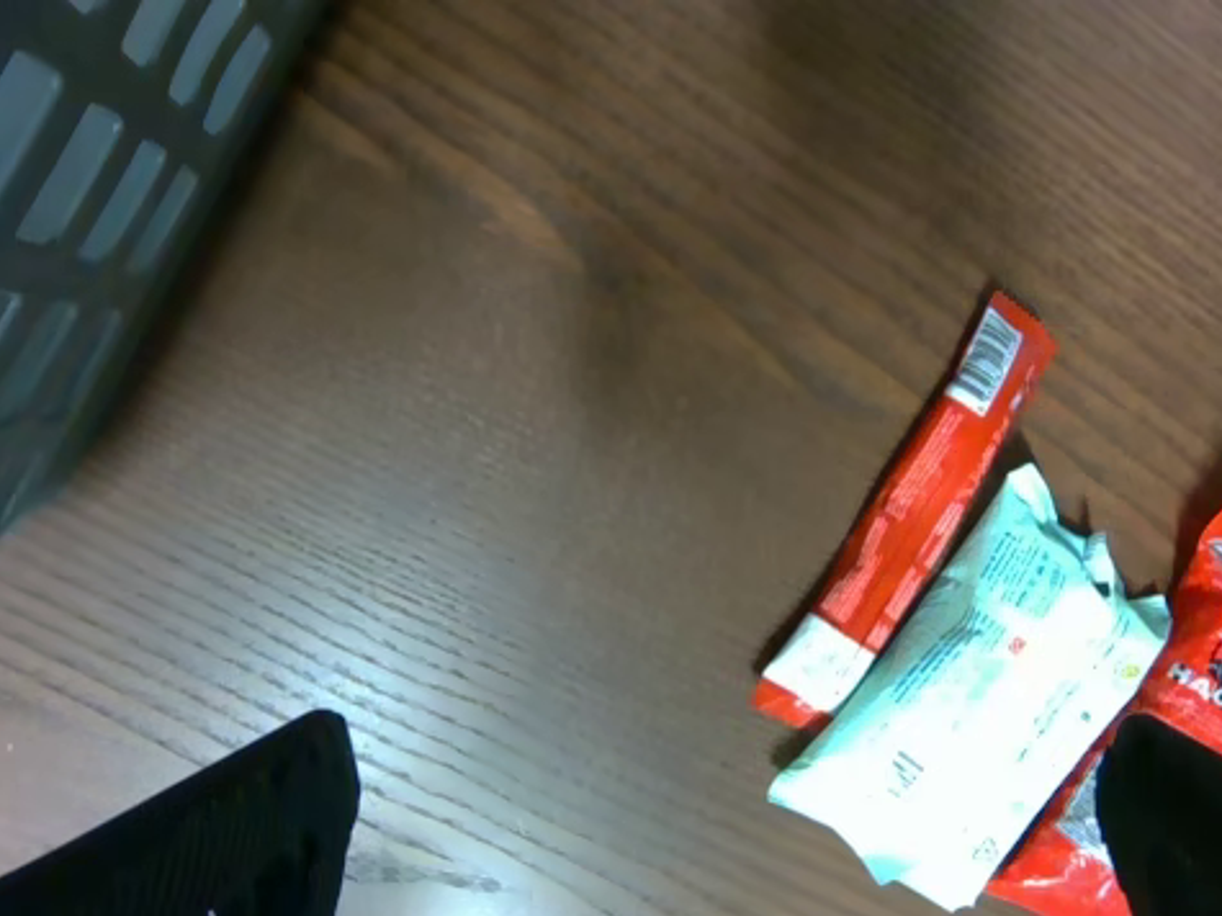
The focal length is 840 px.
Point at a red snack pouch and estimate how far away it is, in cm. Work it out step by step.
Position in the image: (906, 528)
Edges: (788, 721), (1033, 319)
Span in the image = √((1033 − 788)² + (721 − 319)²) = 471 px
True span ≈ 15.4 cm
Distance = focal length × true span / span in the image = 840 × 15.4 / 471 = 27.5 cm
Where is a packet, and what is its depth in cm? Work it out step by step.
Position in the image: (976, 716)
Edges: (863, 857), (1103, 545)
Span in the image = √((1103 − 863)² + (857 − 545)²) = 394 px
True span ≈ 13.0 cm
Distance = focal length × true span / span in the image = 840 × 13.0 / 394 = 27.7 cm
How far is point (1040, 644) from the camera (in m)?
0.259
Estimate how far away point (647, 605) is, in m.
0.263
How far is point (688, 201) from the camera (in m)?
0.260
